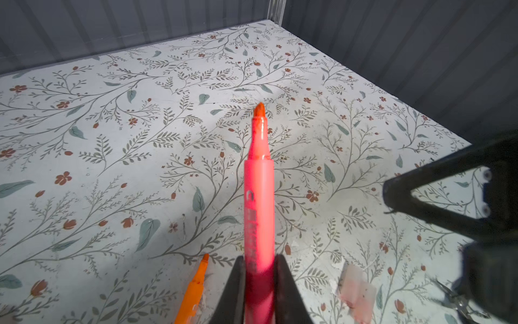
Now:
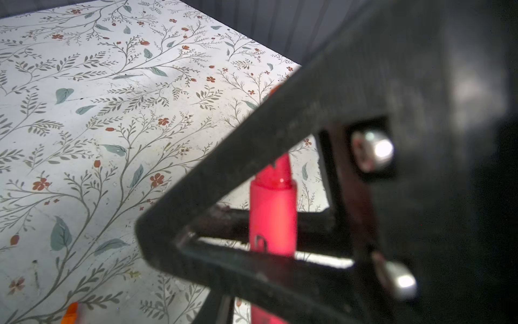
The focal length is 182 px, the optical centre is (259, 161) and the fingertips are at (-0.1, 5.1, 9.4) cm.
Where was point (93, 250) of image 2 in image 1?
[217, 219]
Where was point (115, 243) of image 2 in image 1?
[231, 219]
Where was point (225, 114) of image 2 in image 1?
[318, 133]
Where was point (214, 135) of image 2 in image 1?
[308, 150]
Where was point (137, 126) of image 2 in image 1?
[249, 131]
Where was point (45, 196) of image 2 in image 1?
[190, 170]
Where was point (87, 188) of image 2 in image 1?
[215, 171]
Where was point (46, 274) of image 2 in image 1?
[189, 226]
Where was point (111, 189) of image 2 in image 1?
[230, 176]
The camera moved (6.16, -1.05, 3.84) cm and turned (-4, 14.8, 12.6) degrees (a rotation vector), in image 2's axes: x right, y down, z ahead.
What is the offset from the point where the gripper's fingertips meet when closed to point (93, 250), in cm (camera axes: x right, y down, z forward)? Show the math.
Match in image 1: (217, 219)
Lens distortion: small
With the camera's turn undone = (217, 219) rotated by (4, -14.8, -12.6) degrees = (179, 223)
Parallax in x = 179 - 93 = 86 px
Pixels from centre = 179 - 259 = -80 px
Depth = (focal length * move right - pixels from centre * move ahead) / parallax = (182 * 6.16 - (-80) * 3.84) / 86 = (1121.12 - (-307.2)) / 86 = 1428.32 / 86 = 16.6 cm
Right of the camera ≈ -15.2 cm
Down from the camera ≈ 7.5 cm
From the fingertips = (right, down, depth) - fingertips = (-15.2, 7.5, 16.6) - (-0.1, 5.1, 9.4) = (-15.1, 2.4, 7.2) cm
Between the fingers? no
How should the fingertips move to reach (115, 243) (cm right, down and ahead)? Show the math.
Match in image 1: (231, 219)
Lens distortion: small
With the camera's turn undone = (231, 219) rotated by (4, -14.8, -12.6) degrees = (194, 219)
Parallax in x = 194 - 115 = 79 px
Pixels from centre = 194 - 259 = -65 px
Depth = (focal length * move right - pixels from centre * move ahead) / parallax = (182 * 6.16 - (-65) * 3.84) / 79 = (1121.12 - (-249.6)) / 79 = 1370.72 / 79 = 17.4 cm
Right of the camera ≈ -13.8 cm
Down from the camera ≈ 7.3 cm
From the fingertips = (right, down, depth) - fingertips = (-13.8, 7.3, 17.4) - (-0.1, 5.1, 9.4) = (-13.7, 2.2, 8.0) cm
Between the fingers? no
